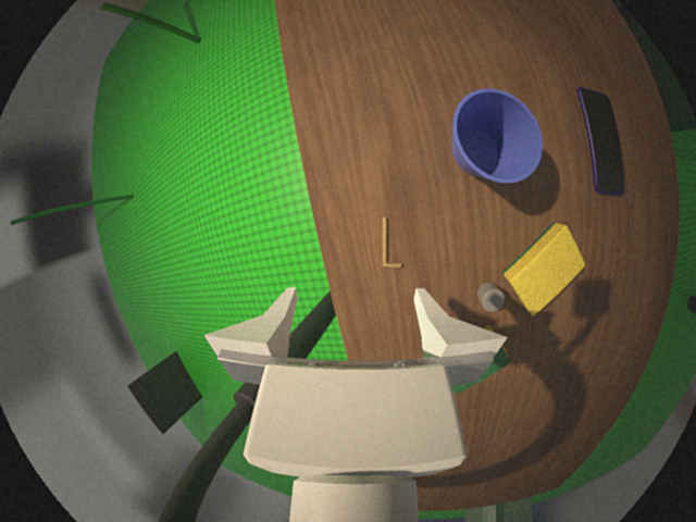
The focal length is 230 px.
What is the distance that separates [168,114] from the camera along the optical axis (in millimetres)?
1201

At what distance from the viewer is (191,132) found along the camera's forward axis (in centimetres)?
117.4

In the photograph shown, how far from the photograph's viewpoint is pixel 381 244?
10.78 inches

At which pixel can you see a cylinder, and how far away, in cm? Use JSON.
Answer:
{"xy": [491, 297], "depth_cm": 22.7}

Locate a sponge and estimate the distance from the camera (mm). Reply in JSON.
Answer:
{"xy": [545, 268], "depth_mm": 194}

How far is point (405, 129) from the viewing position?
0.23m

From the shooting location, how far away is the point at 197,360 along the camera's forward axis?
1839 millimetres

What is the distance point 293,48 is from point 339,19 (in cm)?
8.0

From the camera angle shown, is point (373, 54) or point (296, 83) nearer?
point (373, 54)

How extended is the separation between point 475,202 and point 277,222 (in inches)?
41.97

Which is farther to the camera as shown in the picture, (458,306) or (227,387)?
(227,387)

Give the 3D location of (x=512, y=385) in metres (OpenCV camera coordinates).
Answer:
(0.262, 0.198, 0.270)

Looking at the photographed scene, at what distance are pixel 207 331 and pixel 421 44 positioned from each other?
207.3cm

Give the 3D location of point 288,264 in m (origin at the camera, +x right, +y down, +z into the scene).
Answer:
(-0.313, 0.020, 1.207)

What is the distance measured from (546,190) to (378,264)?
0.758 ft

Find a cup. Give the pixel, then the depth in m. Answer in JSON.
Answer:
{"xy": [496, 136], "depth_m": 0.190}

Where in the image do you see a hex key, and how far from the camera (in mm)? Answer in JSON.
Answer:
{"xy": [385, 246], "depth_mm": 268}

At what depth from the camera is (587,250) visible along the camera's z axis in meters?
0.19

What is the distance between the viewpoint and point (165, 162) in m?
1.31

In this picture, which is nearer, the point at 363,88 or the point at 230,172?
the point at 363,88

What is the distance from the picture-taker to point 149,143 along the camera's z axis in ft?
4.36
